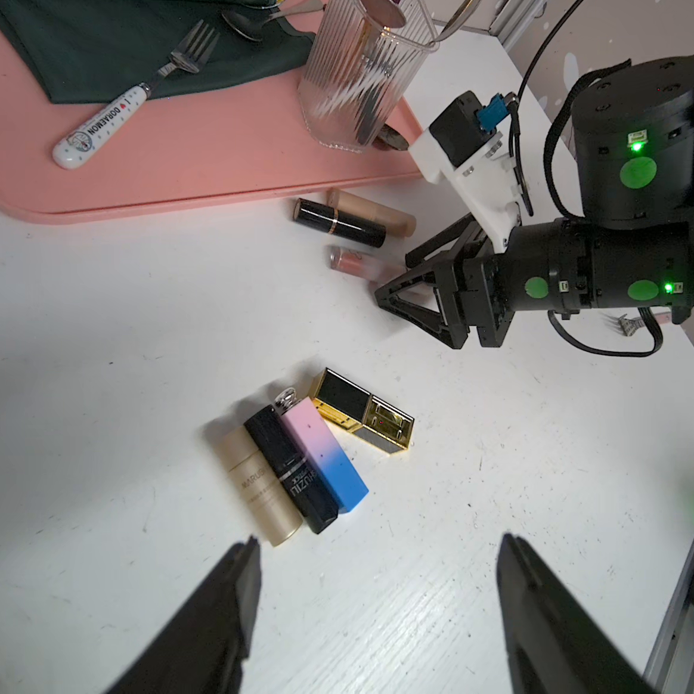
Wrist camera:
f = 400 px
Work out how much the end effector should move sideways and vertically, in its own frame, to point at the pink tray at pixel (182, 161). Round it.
Left by 15 centimetres, up by 6 centimetres
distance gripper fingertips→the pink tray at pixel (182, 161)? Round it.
About 30 centimetres
